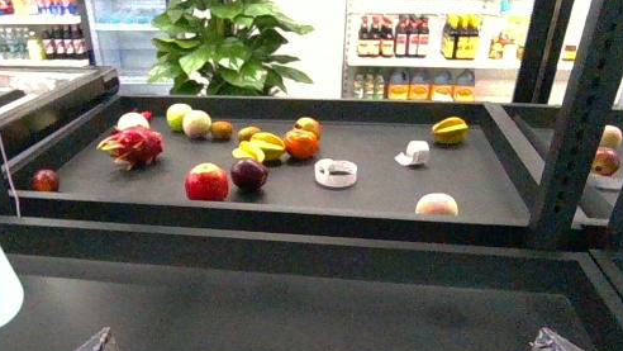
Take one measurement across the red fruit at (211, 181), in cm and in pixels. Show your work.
Actual span ~ 9.0 cm
Edge pixels: (185, 181), (227, 181)
Span in pixels = 227 - 185 = 42 px
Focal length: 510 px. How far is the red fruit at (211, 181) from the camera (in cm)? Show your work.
Depth = focal length * actual span / span in pixels = 510 * 9.0 / 42 = 109.3 cm
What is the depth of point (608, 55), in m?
0.66
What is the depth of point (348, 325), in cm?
75.3
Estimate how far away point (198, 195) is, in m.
1.09
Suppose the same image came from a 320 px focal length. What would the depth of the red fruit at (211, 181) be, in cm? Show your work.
Depth = focal length * actual span / span in pixels = 320 * 9.0 / 42 = 68.6 cm
